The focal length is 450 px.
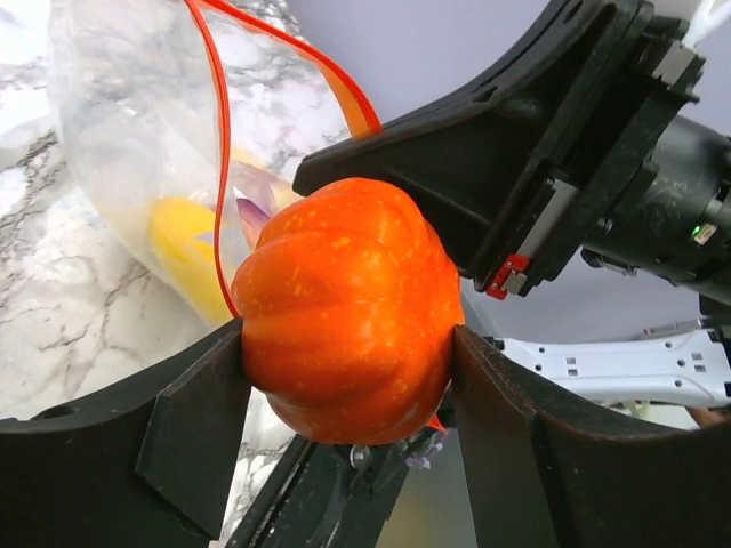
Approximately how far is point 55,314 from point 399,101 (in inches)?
19.75

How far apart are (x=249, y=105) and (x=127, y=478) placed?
18.63 inches

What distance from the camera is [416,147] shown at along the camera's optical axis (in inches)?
6.44

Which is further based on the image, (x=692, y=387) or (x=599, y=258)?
(x=692, y=387)

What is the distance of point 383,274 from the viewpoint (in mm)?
112

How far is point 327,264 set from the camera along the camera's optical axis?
11.0 cm

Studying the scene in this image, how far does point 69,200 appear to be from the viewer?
12.57 inches

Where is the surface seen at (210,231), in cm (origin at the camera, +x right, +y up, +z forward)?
(-10.9, 3.3, 30.8)

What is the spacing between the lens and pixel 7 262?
28.2 centimetres

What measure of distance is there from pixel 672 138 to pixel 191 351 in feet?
0.53

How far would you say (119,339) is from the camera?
32.2cm

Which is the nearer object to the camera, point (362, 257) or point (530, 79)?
point (362, 257)

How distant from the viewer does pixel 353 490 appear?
0.45 meters

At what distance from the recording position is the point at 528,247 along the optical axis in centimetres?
15.5

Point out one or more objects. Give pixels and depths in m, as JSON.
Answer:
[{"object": "orange toy pumpkin", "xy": [348, 309], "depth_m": 0.107}]

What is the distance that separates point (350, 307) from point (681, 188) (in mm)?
121

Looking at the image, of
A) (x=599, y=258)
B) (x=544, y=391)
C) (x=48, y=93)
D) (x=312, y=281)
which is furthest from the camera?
(x=48, y=93)

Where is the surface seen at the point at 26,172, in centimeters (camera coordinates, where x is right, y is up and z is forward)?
(-23.4, 7.3, 30.3)
